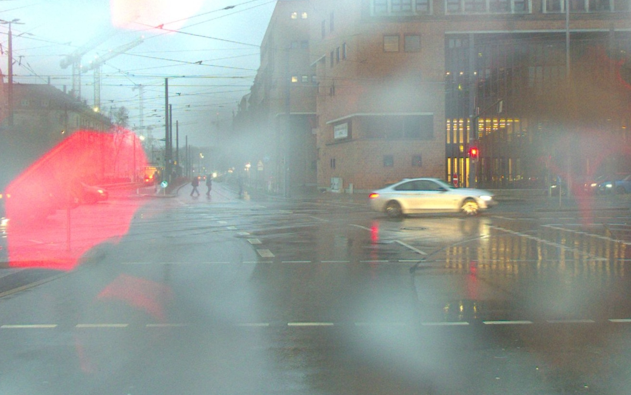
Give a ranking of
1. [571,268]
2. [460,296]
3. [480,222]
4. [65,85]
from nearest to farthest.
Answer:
1. [460,296]
2. [65,85]
3. [480,222]
4. [571,268]

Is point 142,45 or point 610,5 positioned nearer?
point 142,45

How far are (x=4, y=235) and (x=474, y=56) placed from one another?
165 feet

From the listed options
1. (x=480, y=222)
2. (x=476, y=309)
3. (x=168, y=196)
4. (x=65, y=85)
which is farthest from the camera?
(x=168, y=196)

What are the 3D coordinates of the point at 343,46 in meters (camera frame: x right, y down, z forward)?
(2.59, -13.21, 71.07)

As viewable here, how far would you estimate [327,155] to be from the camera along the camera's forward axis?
78.0 metres

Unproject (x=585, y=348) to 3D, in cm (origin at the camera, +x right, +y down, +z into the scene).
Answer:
(1432, 763, 4064)

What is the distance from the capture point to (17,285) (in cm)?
1092

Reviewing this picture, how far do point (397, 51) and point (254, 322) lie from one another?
60.0 metres

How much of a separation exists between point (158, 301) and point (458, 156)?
58.1 metres

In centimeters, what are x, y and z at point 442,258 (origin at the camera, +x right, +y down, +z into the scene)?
(456, 207, 2771)

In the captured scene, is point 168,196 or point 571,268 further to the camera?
point 168,196

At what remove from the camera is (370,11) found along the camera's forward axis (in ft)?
221

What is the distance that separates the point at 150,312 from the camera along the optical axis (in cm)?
842

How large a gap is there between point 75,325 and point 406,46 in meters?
60.6

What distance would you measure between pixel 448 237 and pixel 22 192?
52.3 feet

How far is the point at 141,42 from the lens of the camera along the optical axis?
11381 mm

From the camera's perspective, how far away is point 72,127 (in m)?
11.2

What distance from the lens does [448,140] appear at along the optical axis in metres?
66.3

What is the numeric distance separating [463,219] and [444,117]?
4162cm

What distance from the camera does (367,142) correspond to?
66527mm

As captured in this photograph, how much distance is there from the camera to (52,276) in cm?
1191

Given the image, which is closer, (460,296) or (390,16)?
(460,296)
